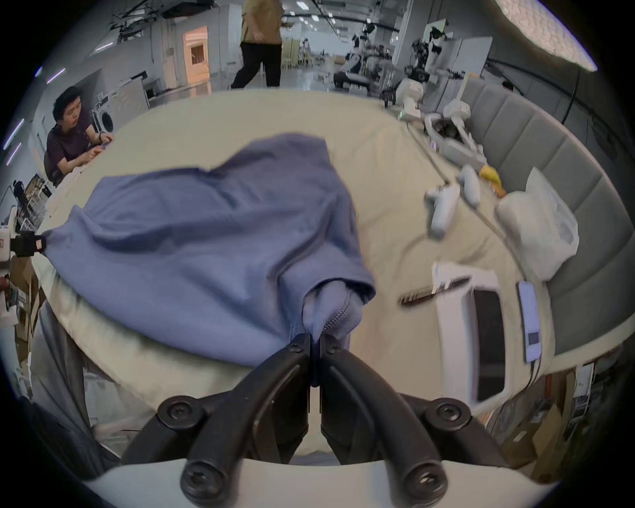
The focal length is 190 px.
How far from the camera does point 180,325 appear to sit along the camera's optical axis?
0.134 metres

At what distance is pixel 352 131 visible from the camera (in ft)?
1.333

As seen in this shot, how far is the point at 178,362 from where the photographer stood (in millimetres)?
136

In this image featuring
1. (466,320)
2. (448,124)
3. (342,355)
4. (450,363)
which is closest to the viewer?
(342,355)

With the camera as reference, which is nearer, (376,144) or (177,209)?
(177,209)

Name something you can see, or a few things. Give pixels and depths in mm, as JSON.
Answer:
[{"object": "shirt", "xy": [207, 247], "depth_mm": 187}]

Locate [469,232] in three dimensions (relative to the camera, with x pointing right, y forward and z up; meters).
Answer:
(0.279, 0.270, 0.039)

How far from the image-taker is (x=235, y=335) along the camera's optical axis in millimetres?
140

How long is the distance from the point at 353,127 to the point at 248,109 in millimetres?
347

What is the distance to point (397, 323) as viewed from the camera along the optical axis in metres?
0.182

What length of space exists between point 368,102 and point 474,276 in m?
0.819

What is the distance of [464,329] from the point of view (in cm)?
17.8

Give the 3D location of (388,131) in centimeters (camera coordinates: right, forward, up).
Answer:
(20.5, 44.7, 36.0)

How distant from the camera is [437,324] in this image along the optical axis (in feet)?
0.595

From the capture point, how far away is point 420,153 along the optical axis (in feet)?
1.303

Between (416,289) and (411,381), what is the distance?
0.107m

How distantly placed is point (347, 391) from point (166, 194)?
12.93 inches

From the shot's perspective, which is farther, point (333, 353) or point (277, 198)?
point (277, 198)
